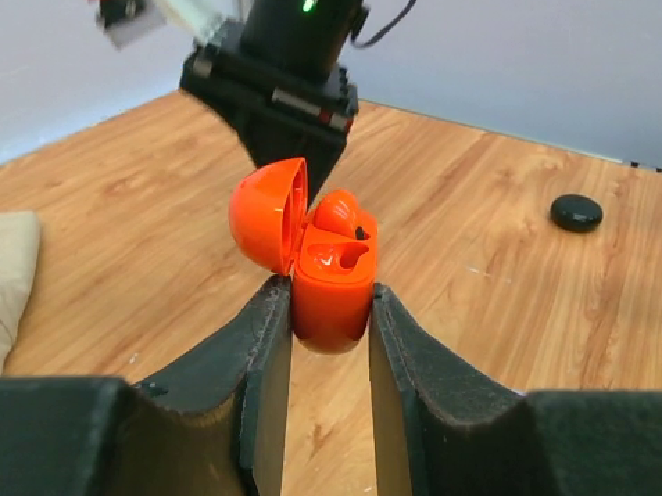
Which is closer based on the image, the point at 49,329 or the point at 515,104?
the point at 49,329

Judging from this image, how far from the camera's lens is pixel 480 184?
1.976 ft

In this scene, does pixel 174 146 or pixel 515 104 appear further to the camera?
pixel 515 104

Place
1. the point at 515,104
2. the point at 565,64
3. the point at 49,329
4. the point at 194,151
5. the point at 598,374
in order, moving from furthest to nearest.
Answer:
1. the point at 515,104
2. the point at 565,64
3. the point at 194,151
4. the point at 49,329
5. the point at 598,374

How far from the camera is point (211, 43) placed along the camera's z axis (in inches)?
11.06

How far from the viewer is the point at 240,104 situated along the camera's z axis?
299mm

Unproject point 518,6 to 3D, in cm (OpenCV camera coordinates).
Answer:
(24.9, -32.2, 70.2)

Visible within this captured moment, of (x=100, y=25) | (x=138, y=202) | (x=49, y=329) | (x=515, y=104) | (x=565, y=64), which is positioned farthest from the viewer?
(x=515, y=104)

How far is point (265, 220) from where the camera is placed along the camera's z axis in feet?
0.419

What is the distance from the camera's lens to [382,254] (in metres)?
0.499

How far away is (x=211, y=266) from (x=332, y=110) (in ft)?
0.750

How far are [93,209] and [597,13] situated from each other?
639mm

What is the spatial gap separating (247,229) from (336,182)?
479 millimetres

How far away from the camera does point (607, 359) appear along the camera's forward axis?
401 mm

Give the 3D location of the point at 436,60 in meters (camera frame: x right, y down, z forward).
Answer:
(0.158, -0.282, 0.799)

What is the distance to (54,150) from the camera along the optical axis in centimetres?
65.4

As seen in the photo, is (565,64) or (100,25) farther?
(565,64)

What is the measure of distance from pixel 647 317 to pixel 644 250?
0.330 ft

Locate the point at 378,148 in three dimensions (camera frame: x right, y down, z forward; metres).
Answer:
(0.059, -0.123, 0.669)

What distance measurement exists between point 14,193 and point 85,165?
82 millimetres

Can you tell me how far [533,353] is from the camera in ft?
1.324

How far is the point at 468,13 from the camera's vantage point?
2.431 feet

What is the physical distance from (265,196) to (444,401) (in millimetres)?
74
